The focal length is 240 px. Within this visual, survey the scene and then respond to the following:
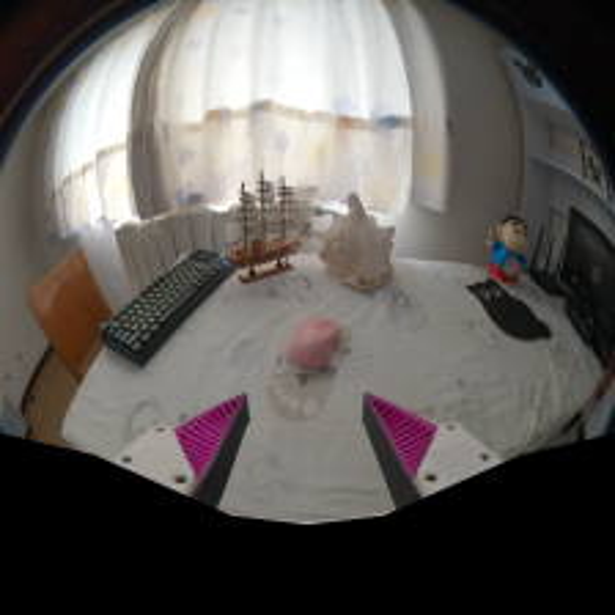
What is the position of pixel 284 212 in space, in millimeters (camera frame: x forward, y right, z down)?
(486, -50, -200)

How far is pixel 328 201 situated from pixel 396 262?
30.8 centimetres

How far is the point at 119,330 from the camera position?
31.8 cm

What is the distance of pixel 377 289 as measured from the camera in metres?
0.518

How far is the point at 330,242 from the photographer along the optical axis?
52.6cm

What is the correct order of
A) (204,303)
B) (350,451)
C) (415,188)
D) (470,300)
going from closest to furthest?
1. (350,451)
2. (204,303)
3. (470,300)
4. (415,188)

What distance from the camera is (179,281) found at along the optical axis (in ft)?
1.500

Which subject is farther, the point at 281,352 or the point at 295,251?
the point at 295,251

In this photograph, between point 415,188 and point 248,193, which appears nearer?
point 248,193

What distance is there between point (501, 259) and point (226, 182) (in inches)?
35.94

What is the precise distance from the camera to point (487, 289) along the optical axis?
1.734ft

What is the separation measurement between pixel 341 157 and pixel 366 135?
0.366ft

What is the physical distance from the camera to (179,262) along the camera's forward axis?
20.40 inches

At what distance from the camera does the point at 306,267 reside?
0.592 metres

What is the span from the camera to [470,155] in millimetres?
612

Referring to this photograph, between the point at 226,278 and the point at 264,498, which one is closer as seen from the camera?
the point at 264,498

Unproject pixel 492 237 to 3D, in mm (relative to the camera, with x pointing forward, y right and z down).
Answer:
(553, 574, -214)

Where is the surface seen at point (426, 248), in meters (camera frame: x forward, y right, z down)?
(0.883, 0.490, -0.239)

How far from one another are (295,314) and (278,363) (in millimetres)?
121

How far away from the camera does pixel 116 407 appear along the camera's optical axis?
240 millimetres

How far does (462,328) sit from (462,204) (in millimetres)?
643

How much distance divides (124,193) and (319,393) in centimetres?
100.8

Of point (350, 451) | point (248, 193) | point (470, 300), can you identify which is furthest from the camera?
point (470, 300)
